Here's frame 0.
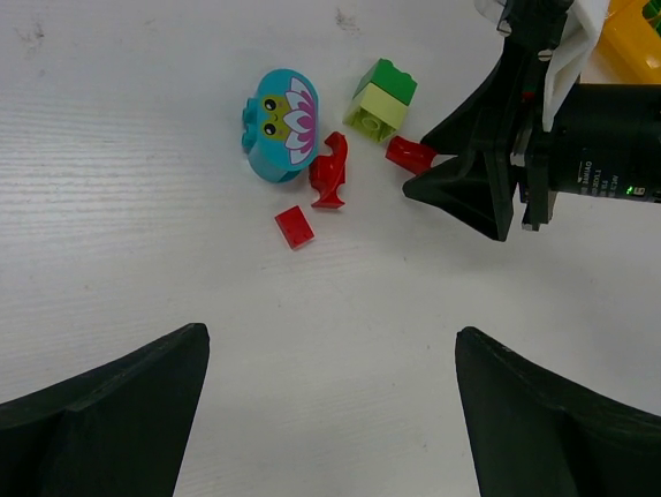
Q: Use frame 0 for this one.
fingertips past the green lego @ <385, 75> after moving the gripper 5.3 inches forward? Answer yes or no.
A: no
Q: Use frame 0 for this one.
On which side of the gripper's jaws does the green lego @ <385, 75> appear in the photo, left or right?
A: right
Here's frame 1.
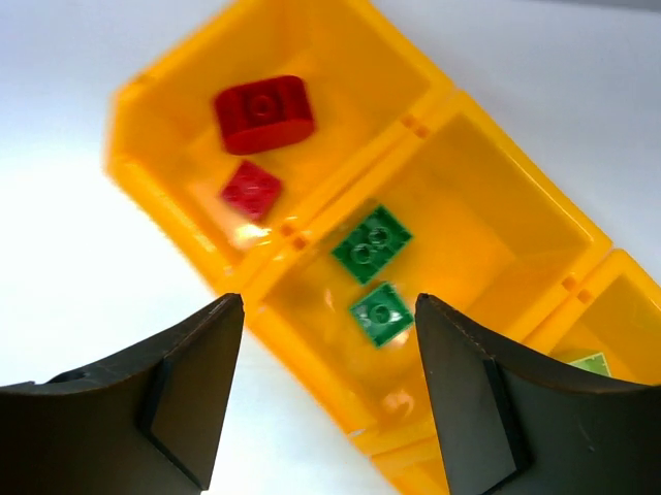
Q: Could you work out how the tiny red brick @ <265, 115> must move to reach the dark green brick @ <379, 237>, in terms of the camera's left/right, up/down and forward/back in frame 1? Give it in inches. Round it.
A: right: 3, down: 3, forward: 1
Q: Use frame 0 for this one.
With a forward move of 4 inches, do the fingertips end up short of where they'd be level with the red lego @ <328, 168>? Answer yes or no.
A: yes
